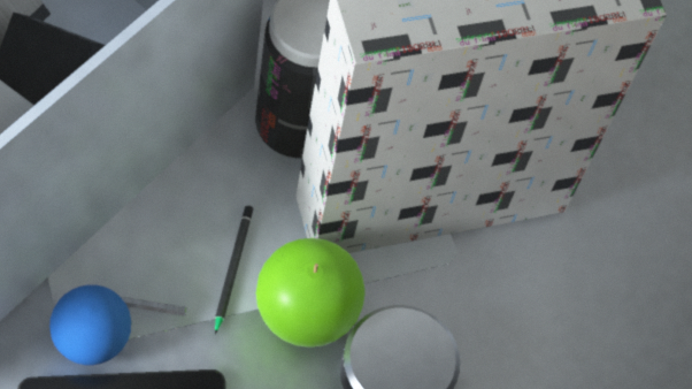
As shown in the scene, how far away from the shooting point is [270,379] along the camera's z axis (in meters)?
1.102

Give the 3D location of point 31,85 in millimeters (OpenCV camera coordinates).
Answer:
(-228, -79, 1098)

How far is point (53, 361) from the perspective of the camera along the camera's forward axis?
109.1cm

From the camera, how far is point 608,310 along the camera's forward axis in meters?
1.158

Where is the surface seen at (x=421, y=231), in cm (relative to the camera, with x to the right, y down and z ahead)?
(5.8, 2.9, 115.4)

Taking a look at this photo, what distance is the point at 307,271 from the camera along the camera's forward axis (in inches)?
41.91

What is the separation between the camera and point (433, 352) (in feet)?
3.569

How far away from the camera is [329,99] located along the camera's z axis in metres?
0.992

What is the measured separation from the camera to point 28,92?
1.099m

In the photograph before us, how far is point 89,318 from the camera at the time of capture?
1.048 m

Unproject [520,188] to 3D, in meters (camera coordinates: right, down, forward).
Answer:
(0.131, -0.005, 1.129)

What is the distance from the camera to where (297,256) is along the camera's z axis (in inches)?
42.21

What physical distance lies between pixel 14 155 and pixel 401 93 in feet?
0.801
